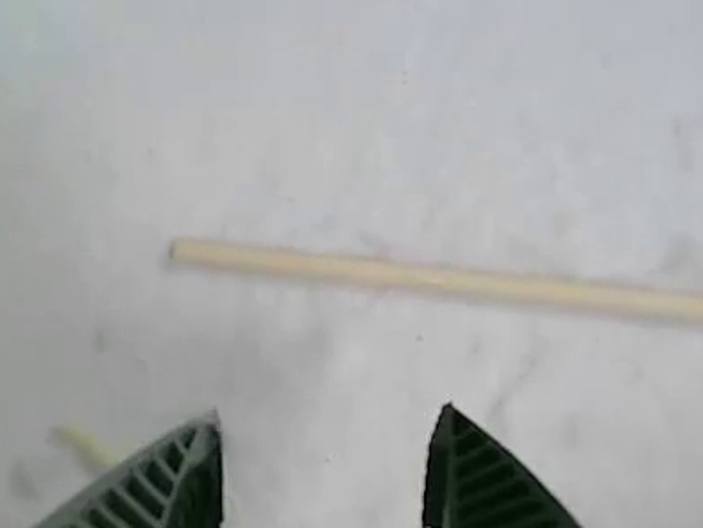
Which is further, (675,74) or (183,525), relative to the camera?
(675,74)

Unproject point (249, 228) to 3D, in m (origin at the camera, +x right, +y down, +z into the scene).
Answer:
(-0.025, -0.009, 0.198)

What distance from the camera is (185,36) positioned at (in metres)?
0.218

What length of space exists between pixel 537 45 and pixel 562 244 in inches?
2.16

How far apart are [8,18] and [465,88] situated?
0.422 ft

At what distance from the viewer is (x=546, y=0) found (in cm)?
22.0

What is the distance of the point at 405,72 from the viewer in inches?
8.37

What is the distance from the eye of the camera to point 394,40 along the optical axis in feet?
0.709

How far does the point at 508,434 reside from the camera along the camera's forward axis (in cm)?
18.0

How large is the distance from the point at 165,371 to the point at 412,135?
3.33 inches

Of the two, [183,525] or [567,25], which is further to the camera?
[567,25]

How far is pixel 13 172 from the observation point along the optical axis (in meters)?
0.204

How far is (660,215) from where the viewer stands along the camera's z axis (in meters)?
0.197

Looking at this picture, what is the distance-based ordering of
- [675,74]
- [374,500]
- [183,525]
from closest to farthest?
[183,525], [374,500], [675,74]

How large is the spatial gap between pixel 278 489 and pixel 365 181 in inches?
3.03

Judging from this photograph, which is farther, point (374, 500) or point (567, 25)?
point (567, 25)

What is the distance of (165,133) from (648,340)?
12.6 cm

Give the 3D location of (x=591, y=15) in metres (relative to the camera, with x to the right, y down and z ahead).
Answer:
(0.061, -0.064, 0.218)

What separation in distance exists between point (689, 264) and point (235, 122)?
0.113m

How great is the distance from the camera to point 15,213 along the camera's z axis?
0.657 feet

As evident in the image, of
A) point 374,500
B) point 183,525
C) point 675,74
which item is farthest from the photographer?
point 675,74

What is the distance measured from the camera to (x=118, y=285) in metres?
0.193

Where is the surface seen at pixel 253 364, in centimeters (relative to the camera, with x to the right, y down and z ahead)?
(-2.3, 2.3, 18.6)
